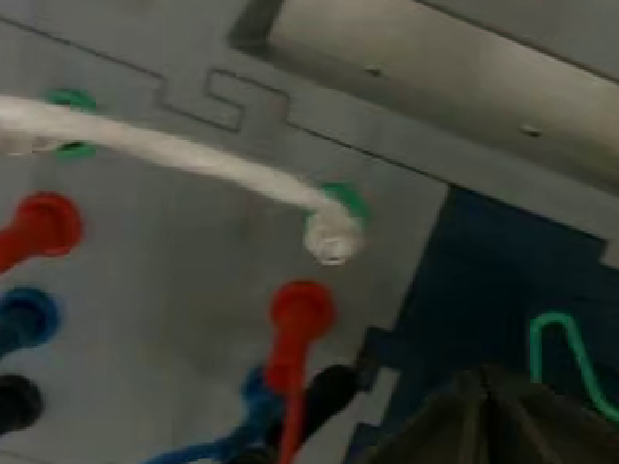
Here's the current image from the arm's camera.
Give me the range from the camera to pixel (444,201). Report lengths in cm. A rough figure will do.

Looks like 14 cm.

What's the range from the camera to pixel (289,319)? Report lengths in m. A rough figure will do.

Around 0.15 m.

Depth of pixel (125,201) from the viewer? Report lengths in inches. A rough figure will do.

It's about 6 in away.

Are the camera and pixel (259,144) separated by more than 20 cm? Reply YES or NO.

NO

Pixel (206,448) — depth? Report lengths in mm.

162 mm from the camera.

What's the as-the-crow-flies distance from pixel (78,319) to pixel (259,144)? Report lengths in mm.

Straight line: 59 mm.

